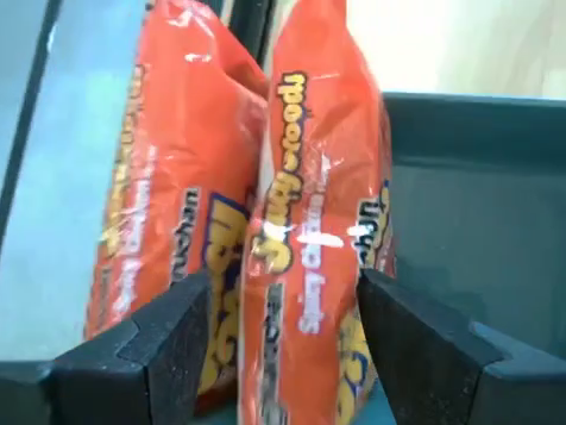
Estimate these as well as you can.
Input: Not the pixel distance, the real one: how far is pixel (527,258) from pixel (335,341)?
[a] 26.5cm
[b] 13.1cm
[c] 53.6cm
Output: b
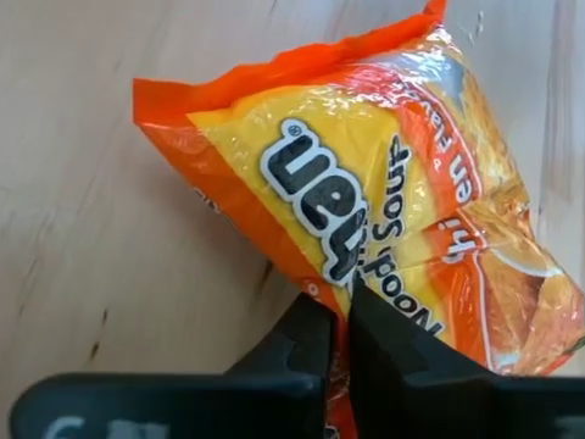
Input: Not the pixel distance, the real one: how far is pixel (199,68) from pixel (503,55)?
[a] 27.9cm
[b] 46.2cm
[c] 16.8cm
Output: c
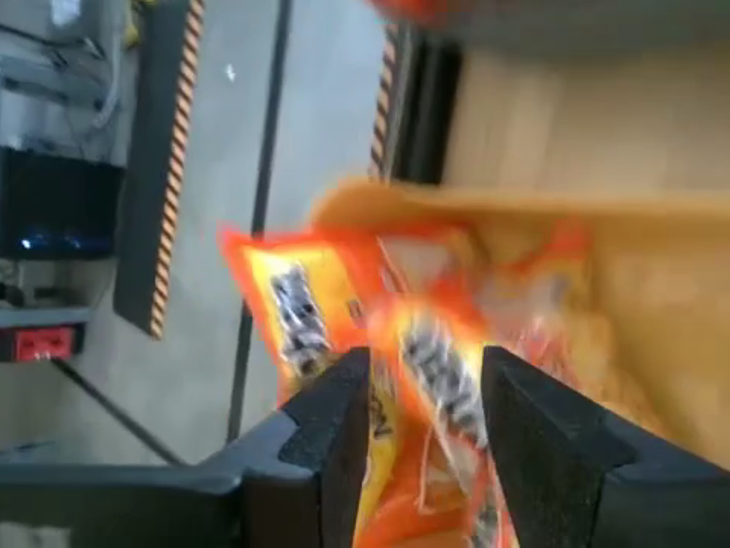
Input: Not the pixel distance, the real one: how far is pixel (134,407) from pixel (496,369)?
[a] 149.3cm
[b] 241.9cm
Output: b
